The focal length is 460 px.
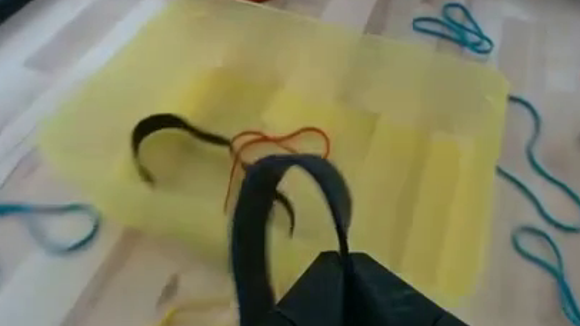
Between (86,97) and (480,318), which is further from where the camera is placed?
(86,97)

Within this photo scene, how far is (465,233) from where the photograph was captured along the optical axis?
0.302 meters

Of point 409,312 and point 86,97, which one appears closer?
point 409,312

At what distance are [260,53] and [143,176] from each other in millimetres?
141

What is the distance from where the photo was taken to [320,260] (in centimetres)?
9.9

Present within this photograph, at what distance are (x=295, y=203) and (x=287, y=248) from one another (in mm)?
39

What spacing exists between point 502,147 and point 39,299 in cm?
34.2

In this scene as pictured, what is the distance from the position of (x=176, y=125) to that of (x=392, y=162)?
0.165 metres

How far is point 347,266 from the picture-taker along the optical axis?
0.095m

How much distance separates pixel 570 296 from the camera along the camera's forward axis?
281 mm

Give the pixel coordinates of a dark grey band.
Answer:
[276, 195]

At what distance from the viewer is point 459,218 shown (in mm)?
317

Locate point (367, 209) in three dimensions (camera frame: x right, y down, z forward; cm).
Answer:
(5.4, 3.2, 31.9)

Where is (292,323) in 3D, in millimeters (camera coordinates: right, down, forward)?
(0, 24, 68)

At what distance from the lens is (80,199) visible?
1.041ft

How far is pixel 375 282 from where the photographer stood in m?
0.085

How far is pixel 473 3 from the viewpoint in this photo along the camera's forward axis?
498mm

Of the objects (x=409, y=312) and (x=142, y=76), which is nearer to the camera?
(x=409, y=312)
